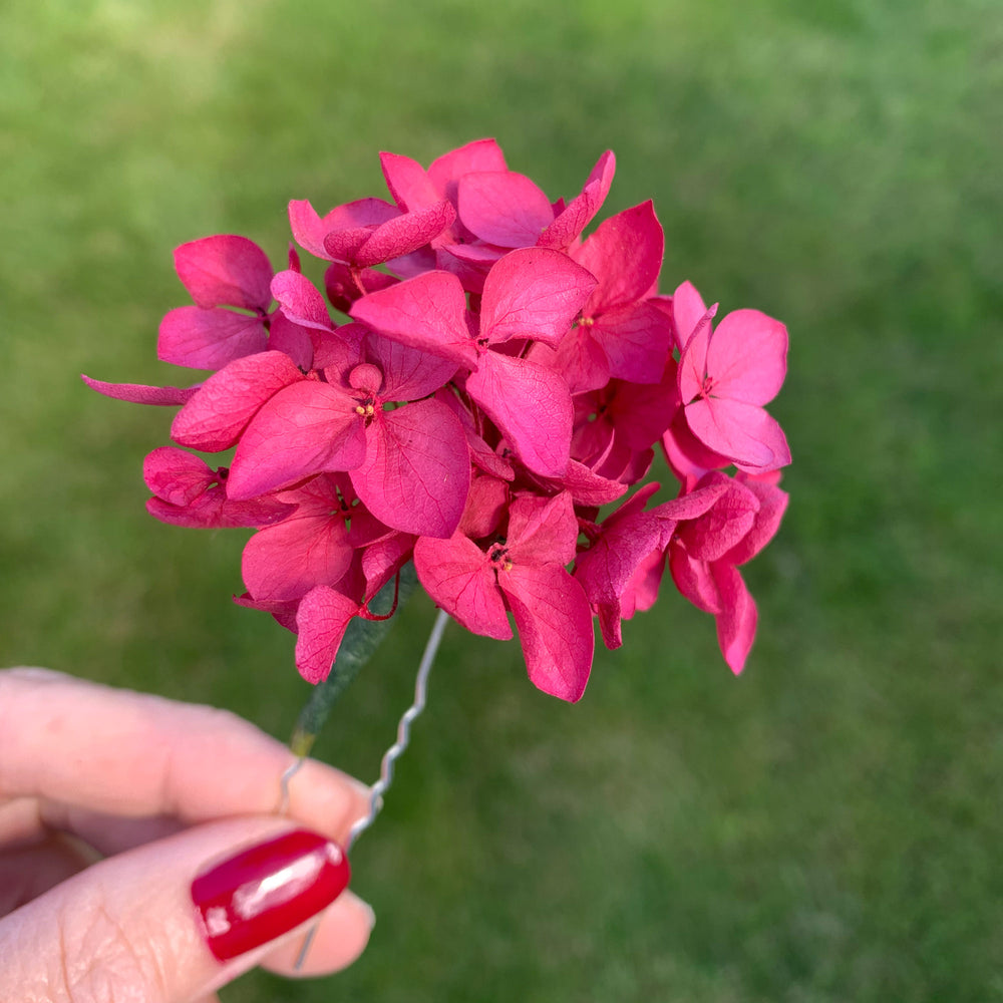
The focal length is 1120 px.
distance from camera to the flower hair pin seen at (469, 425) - 103 millimetres.
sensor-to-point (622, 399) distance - 111 millimetres.
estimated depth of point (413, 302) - 93 millimetres.
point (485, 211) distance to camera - 108 millimetres.
